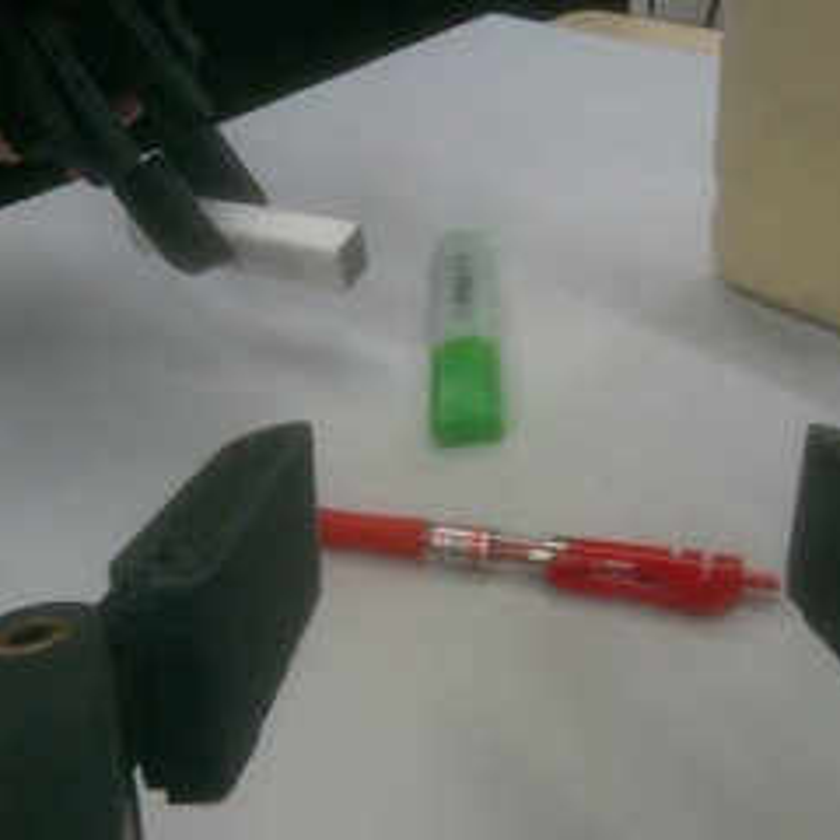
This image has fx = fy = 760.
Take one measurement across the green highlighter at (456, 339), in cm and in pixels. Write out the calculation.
Actual size ~ 2.2 cm
Endpoints: (435, 339), (495, 339)
Size in pixels = 495 - 435 = 60 px
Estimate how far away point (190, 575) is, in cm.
6.6
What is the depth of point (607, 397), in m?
0.26
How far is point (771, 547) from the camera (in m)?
0.21
